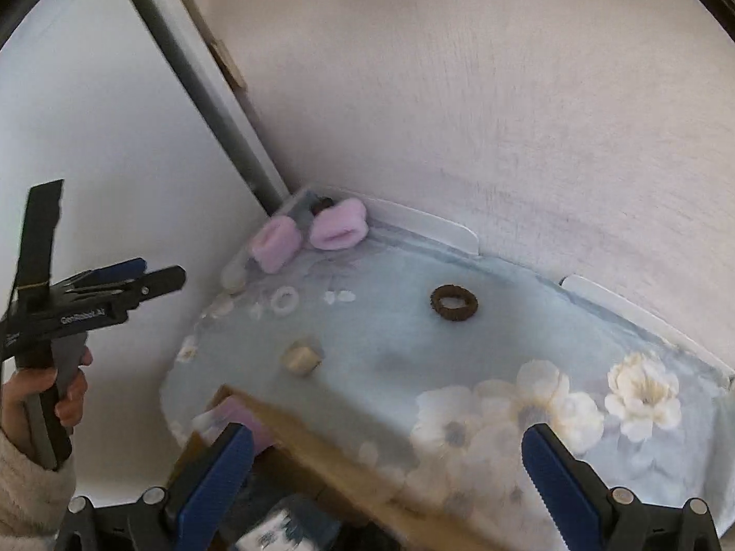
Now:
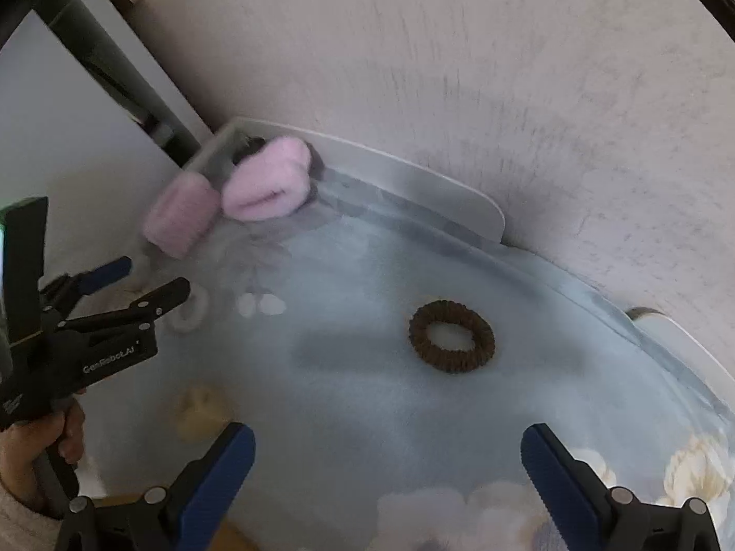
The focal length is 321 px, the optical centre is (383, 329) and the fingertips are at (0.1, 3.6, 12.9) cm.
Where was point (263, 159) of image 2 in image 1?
[338, 211]
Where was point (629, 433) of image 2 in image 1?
[572, 352]
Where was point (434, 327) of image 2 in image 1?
[444, 299]
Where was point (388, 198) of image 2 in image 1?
[414, 236]
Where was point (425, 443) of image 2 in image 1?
[443, 360]
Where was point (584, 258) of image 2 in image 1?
[524, 254]
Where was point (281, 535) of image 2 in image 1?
[351, 434]
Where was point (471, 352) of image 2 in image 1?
[464, 308]
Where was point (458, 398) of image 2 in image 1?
[460, 334]
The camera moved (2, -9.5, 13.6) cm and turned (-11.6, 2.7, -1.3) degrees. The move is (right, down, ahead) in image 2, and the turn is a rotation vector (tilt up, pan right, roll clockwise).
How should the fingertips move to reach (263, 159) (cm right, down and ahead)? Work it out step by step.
In image 1: (338, 211)
Lens distortion: too large to triangulate
Depth ≈ 20.8 cm
Right of the camera ≈ -9.1 cm
Down from the camera ≈ -13.0 cm
Offset = (right, down, depth) - fingertips = (-9.1, -13.0, 20.8) - (0.1, 3.6, 12.9) = (-9.2, -16.6, 7.9) cm
Between the fingers? no
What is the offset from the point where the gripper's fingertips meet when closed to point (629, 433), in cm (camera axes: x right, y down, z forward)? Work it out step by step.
In image 1: (572, 352)
Lens distortion: too large to triangulate
Depth ≈ 14.6 cm
Right of the camera ≈ 15.1 cm
Down from the camera ≈ 6.4 cm
Offset = (right, down, depth) - fingertips = (15.1, 6.4, 14.6) - (0.1, 3.6, 12.9) = (15.0, 2.8, 1.7) cm
Between the fingers? no
